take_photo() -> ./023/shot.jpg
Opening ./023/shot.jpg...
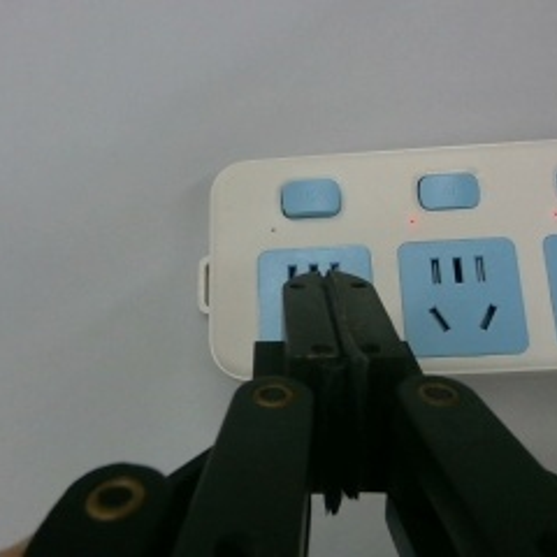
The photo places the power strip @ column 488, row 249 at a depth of 15 cm.
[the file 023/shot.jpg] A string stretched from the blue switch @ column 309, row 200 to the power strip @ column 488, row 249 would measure 6 cm.
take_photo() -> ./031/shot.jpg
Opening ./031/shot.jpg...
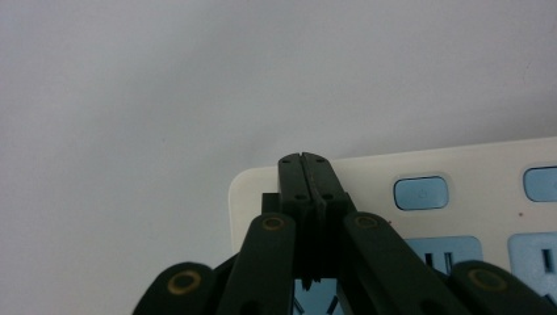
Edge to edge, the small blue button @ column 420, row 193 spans 1 cm.
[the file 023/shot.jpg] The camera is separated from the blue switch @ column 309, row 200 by 16 cm.
